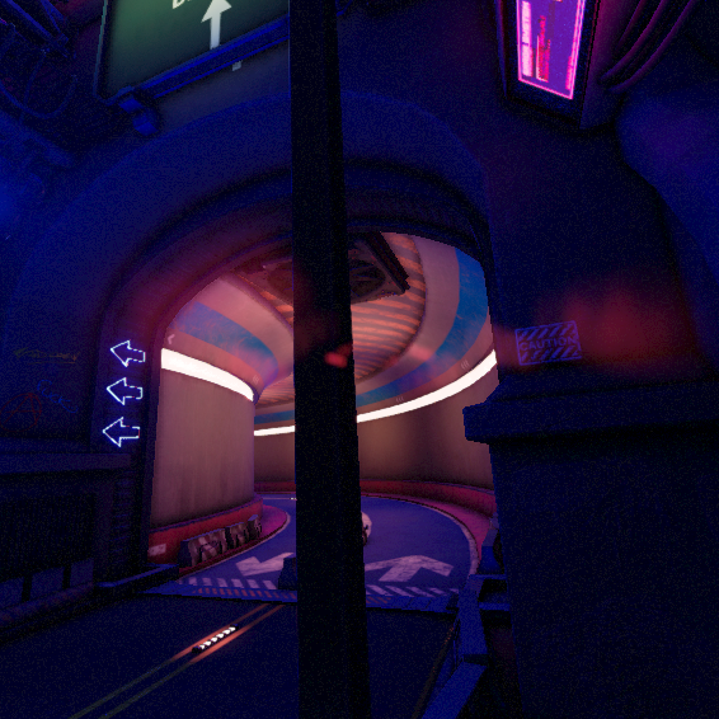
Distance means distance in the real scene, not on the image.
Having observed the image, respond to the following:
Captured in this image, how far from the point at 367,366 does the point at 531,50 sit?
105 ft

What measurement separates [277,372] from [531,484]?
90.0 ft

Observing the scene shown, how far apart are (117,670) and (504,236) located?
1048 centimetres

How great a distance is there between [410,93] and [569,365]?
626 cm

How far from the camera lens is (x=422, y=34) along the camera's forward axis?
8382 mm

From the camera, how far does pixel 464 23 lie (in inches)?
317

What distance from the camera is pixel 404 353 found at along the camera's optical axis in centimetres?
3078

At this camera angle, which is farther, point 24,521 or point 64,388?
point 64,388

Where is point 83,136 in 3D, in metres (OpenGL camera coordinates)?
(-8.18, 6.62, -12.31)

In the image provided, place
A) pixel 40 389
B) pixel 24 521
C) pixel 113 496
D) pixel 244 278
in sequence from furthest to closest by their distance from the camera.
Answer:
pixel 244 278
pixel 113 496
pixel 40 389
pixel 24 521

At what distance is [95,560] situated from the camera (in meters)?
12.8

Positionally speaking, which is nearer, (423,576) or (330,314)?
(330,314)

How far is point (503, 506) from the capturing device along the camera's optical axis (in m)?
5.63

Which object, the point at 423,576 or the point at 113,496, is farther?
the point at 113,496

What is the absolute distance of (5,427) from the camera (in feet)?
37.6

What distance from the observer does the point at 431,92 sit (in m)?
8.00

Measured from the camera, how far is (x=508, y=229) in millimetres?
6848

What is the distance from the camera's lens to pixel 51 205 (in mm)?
12175

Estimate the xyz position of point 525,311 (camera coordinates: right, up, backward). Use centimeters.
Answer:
(268, 77, -647)

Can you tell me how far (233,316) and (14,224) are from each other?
8.62 metres

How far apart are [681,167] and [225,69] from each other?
421 inches

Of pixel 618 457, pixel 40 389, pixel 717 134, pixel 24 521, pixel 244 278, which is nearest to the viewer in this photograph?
pixel 717 134

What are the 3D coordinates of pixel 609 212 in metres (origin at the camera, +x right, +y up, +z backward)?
(3.95, 2.32, -6.29)
